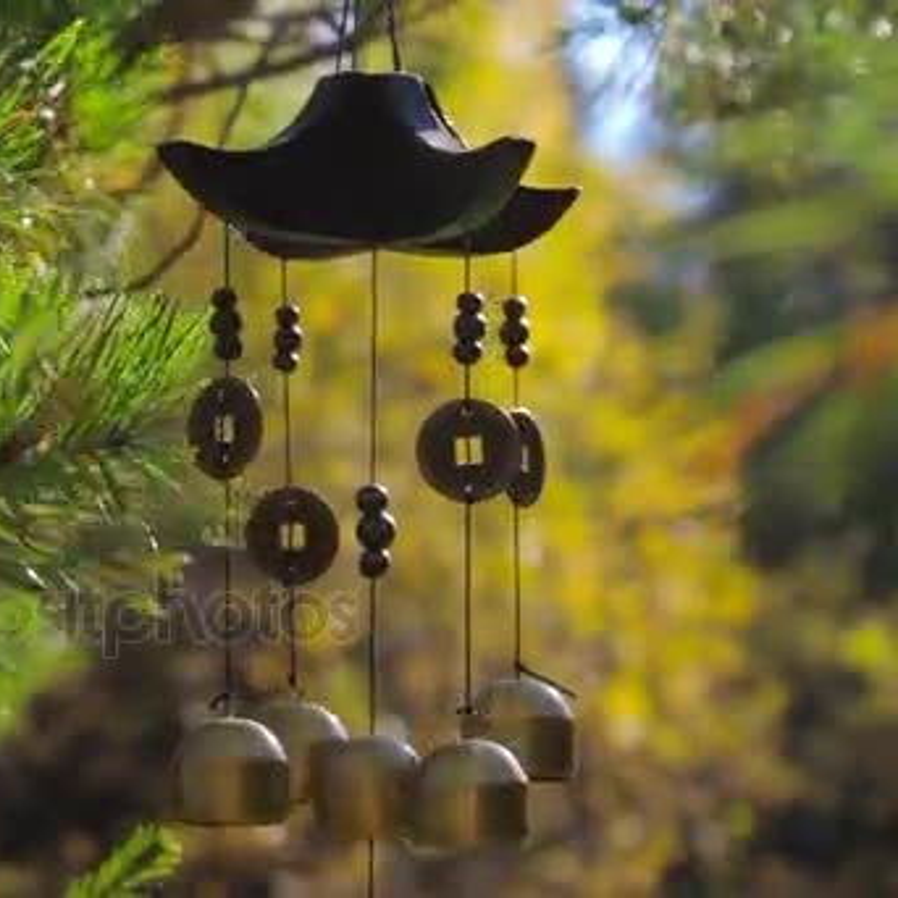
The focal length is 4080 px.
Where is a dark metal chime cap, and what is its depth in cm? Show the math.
Location: (355, 171)
Endpoints: (177, 179), (529, 164)
Span in pixels = √((529 - 177)² + (179 - 164)²) = 352 px
Real span ≈ 7.6 cm
Depth = focal length · real span / span in pixels = 4080 · 7.6 / 352 = 88.1 cm
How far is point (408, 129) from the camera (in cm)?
88.9
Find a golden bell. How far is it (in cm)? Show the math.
Location: (229, 775)
Endpoints: (171, 781), (287, 773)
Span in pixels = √((287 - 171)² + (781 - 773)²) = 116 px
Real span ≈ 2.6 cm
Depth = focal length · real span / span in pixels = 4080 · 2.6 / 116 = 91.4 cm
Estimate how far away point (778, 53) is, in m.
1.107
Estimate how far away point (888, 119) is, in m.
0.514
